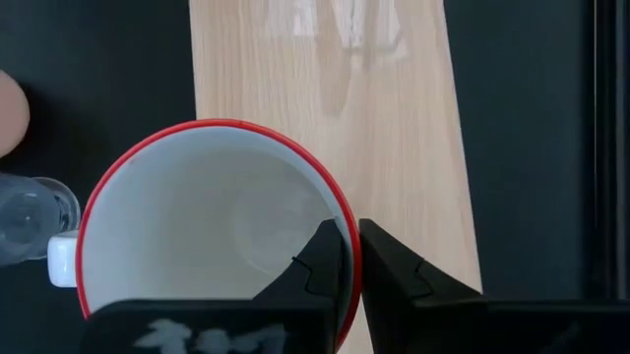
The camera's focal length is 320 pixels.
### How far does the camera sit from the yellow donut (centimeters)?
Yellow donut not visible

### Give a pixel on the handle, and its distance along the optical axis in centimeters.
column 59, row 261, 11 centimeters

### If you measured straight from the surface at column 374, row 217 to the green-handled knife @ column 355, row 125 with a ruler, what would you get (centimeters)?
Green-handled knife not found

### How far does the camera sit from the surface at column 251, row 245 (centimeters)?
14

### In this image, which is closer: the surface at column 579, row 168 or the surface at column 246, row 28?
surface at column 246, row 28

